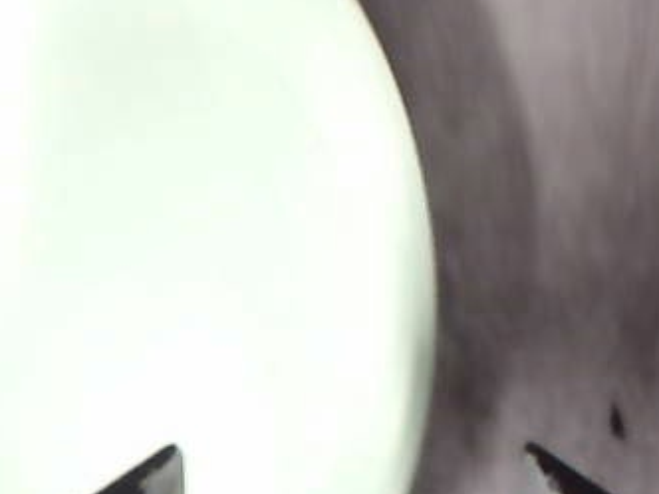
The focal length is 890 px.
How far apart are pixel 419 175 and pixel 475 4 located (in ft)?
0.12

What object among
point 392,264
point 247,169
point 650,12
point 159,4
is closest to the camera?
point 650,12

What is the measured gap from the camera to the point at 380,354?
18.6 centimetres

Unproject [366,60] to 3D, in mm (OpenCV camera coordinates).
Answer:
(8, -40, 196)

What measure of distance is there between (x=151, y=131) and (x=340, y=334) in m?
0.08

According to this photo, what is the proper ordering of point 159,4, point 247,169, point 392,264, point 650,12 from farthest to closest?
point 159,4 > point 247,169 > point 392,264 > point 650,12

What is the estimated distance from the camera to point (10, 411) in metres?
0.25

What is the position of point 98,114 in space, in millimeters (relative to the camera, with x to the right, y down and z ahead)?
(-61, -35, 239)

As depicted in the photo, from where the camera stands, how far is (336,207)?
0.20 meters

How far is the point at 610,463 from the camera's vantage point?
160 millimetres

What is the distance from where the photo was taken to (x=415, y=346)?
0.18 metres

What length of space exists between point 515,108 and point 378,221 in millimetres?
37

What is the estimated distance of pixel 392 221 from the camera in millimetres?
188

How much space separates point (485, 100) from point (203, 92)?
0.07 metres

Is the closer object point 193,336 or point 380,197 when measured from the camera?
point 380,197

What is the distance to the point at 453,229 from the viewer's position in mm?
181

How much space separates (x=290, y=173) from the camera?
204 millimetres

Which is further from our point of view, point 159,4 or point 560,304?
point 159,4

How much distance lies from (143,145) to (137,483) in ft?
0.43

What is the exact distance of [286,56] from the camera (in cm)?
20.8

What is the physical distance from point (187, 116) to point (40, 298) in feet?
0.22

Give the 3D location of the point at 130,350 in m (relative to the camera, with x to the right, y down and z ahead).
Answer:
(-0.050, 0.026, 0.224)

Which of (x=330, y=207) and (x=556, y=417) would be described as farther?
(x=330, y=207)
